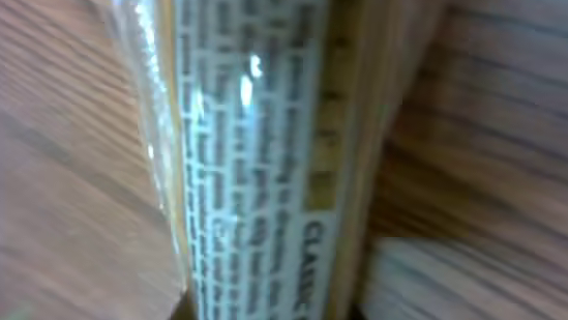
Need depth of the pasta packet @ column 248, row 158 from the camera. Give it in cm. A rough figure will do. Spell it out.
five centimetres

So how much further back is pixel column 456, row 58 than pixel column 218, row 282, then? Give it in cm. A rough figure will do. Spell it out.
two centimetres

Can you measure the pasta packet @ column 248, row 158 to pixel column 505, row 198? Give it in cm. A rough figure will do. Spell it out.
seven centimetres

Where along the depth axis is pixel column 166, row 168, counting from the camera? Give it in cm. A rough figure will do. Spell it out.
twelve centimetres

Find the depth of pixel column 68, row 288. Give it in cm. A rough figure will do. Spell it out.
eighteen centimetres

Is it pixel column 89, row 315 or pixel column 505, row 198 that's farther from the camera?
pixel column 89, row 315

